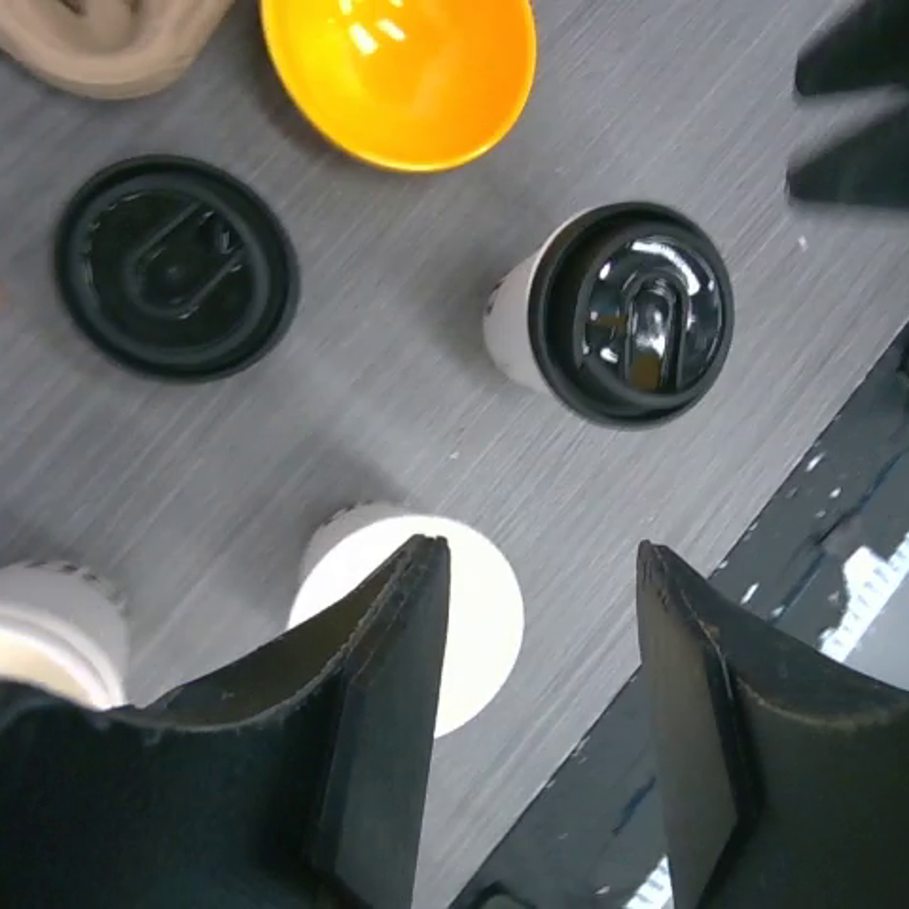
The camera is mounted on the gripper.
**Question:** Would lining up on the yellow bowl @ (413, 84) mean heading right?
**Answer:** no

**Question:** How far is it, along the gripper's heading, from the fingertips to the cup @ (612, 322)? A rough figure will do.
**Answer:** 13 centimeters forward.

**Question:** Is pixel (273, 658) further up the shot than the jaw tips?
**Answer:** No.

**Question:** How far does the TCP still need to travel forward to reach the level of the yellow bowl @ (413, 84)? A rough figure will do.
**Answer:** Looks like 27 centimeters.

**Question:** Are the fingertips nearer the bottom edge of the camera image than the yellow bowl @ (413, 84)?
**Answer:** Yes.

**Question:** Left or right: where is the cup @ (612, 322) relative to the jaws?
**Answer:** Hmm, right.

